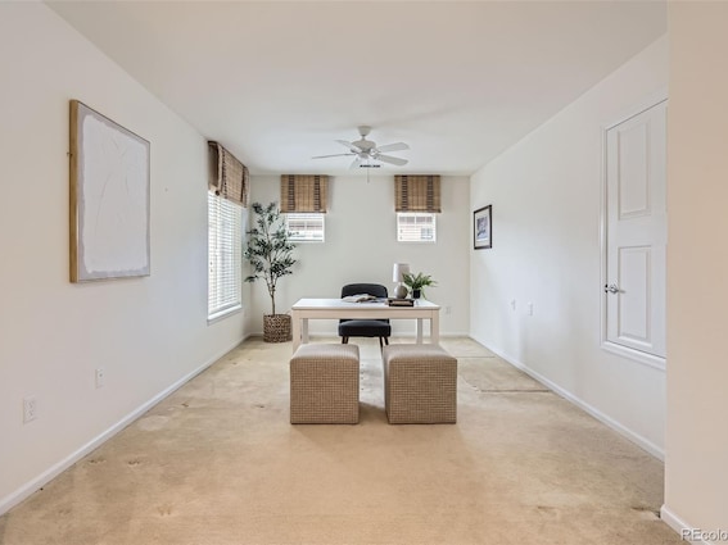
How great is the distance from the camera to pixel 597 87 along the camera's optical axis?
2.96 metres

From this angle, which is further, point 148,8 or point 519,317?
point 519,317

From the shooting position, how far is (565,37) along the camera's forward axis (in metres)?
2.34

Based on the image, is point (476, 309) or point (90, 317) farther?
point (476, 309)

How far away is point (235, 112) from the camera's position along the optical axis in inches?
136

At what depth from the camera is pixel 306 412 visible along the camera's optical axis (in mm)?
2761

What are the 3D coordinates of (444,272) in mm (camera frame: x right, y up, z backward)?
(1228, -1, -6239)

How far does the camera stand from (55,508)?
1786mm

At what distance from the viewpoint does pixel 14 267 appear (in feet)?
5.98

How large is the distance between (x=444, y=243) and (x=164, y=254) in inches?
162

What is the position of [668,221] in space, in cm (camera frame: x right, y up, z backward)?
(127, 21, -174)

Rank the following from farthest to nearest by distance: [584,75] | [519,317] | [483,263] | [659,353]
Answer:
[483,263]
[519,317]
[584,75]
[659,353]

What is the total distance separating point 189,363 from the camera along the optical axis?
3.80 meters

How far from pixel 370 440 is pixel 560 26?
261 cm

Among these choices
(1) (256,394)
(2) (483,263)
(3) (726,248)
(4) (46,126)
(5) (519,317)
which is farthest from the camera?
(2) (483,263)

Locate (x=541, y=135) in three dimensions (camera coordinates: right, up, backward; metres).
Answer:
(1.66, 1.29, -3.87)

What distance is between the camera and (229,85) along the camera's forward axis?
2916 mm

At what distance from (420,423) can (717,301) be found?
181 centimetres

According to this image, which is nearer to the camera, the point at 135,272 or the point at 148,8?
the point at 148,8

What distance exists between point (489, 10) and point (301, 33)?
39.6 inches

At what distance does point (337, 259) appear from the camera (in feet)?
20.2

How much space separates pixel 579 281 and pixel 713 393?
68.1 inches

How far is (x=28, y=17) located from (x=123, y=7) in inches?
16.7
